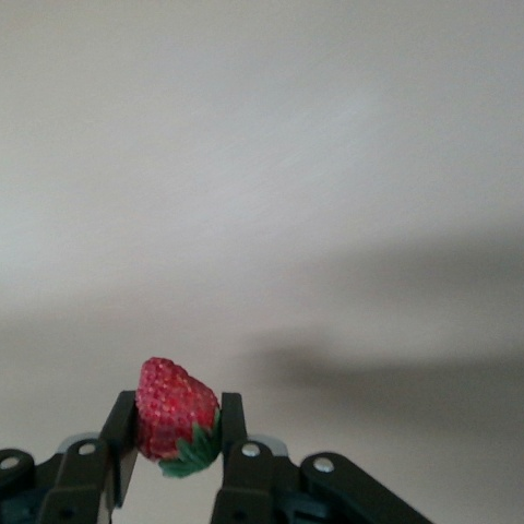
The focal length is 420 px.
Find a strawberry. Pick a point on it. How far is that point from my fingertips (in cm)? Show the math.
Where the fingertips would meet: pixel (182, 417), depth ≈ 16.4 cm
Strawberry: pixel (177, 406), depth ≈ 13.8 cm
Forward = object depth − fingertip depth = 13.8 − 16.4 = -2.6 cm
Right of the fingertips ≈ 0.0 cm
Down from the fingertips ≈ -1.3 cm
Distance = √(forward² + right² + down²) = √((-2.6)² + 0.0² + (-1.3)²) = 2.9 cm
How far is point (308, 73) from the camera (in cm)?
20.7
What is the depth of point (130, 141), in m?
0.247
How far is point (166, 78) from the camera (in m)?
0.234
